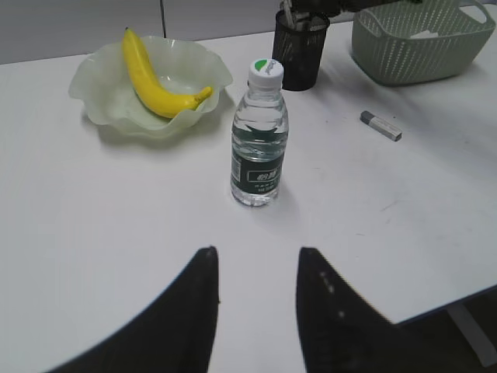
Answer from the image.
For this image, determine the depth of the bottle at (259, 144). [centimeters] No need to be exact. Answer in JSON.
=> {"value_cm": 38}
